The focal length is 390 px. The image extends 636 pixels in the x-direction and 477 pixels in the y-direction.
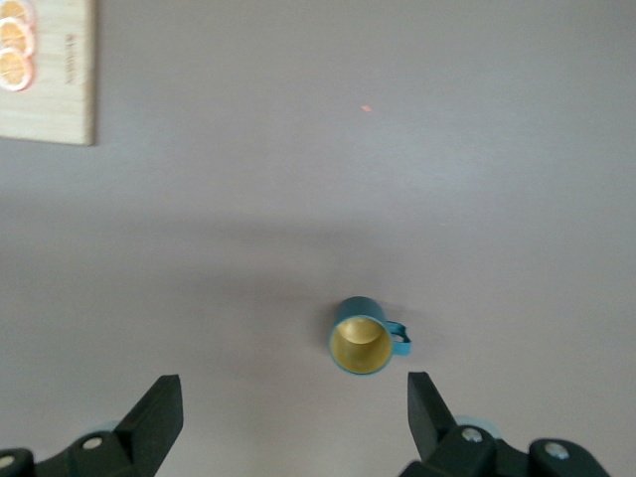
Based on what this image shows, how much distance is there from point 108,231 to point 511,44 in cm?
64.4

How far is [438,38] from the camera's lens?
1.685 ft

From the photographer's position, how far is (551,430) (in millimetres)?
567

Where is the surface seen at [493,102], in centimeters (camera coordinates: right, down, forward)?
(23.4, -18.6, 51.7)

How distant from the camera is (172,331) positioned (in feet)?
2.018

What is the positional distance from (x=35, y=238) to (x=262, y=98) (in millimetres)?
436

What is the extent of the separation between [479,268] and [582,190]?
172 millimetres

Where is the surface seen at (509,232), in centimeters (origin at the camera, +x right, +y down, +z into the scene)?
(26.5, -1.1, 53.7)

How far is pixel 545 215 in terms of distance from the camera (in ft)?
1.735

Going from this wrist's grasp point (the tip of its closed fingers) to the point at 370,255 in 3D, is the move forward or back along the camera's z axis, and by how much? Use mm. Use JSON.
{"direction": "forward", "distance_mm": 401}

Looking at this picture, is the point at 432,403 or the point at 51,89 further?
the point at 51,89

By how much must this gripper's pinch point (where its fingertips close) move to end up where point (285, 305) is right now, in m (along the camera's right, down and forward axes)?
(-0.042, 0.040, 0.425)

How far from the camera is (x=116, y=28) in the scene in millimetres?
560

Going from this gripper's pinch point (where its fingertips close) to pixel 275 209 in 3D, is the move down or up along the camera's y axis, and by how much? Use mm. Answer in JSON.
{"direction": "up", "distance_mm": 105}

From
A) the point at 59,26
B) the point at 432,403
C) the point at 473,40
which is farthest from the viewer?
the point at 59,26

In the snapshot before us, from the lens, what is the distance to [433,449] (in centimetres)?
11.2

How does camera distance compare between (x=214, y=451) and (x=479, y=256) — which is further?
(x=214, y=451)

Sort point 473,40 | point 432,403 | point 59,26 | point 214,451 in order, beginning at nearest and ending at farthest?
point 432,403
point 473,40
point 59,26
point 214,451

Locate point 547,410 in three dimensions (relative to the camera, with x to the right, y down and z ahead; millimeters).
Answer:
(335, 253, 564)

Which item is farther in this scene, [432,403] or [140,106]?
[140,106]

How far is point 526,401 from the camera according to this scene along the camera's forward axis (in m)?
0.566

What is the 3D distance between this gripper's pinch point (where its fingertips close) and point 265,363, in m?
0.467

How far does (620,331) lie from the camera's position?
21.15 inches

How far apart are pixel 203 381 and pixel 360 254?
32.8 centimetres

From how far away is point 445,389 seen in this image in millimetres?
577

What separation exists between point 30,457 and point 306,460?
1.968ft

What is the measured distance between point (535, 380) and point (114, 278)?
0.664 metres
